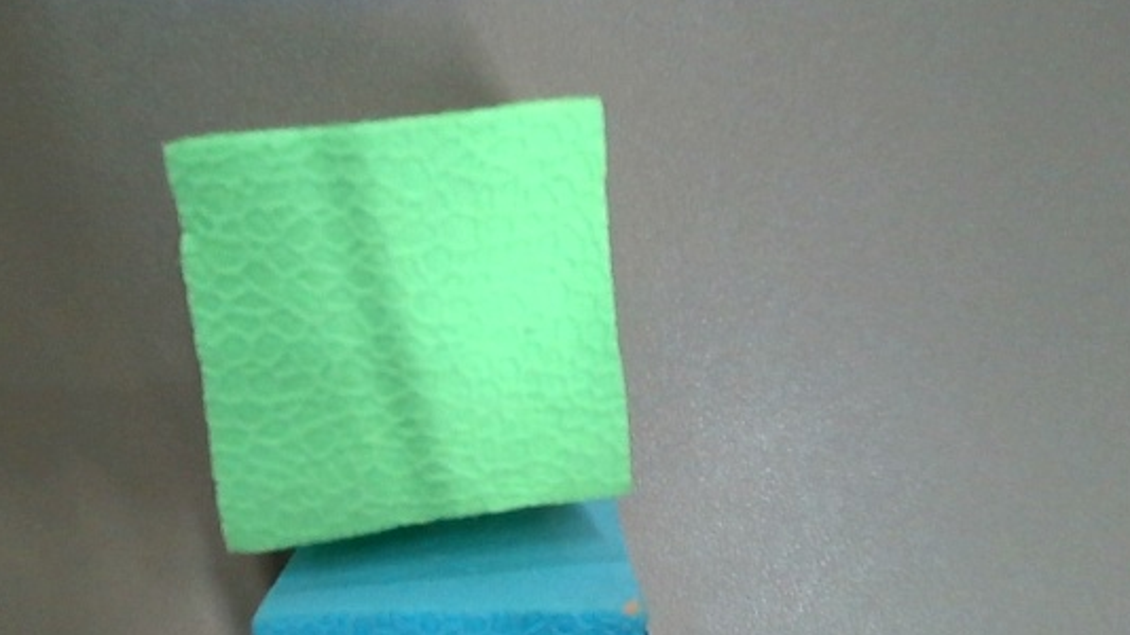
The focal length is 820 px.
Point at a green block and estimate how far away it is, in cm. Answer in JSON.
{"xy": [401, 299], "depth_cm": 11.8}
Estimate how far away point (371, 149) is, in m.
0.113
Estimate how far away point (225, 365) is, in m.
0.116
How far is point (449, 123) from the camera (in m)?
0.113
